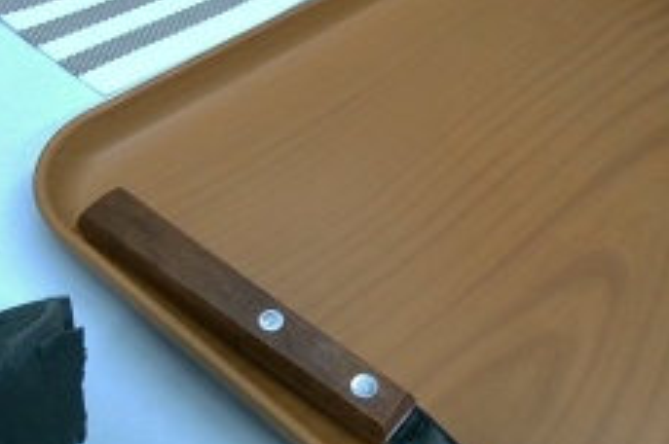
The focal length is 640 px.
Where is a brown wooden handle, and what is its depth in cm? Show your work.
Pixel: (138, 240)
Endpoints: (226, 339), (261, 289)
Apparent span = √((261 − 226)² + (339 − 289)²) = 61 px
Real span ≈ 1.5 cm
Distance = focal length × real span ÷ apparent span = 640 × 1.5 ÷ 61 = 15.7 cm
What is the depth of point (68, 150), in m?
0.183
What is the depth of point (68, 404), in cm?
8.4
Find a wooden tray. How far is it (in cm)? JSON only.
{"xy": [588, 129], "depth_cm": 23.5}
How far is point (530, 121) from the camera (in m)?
0.234
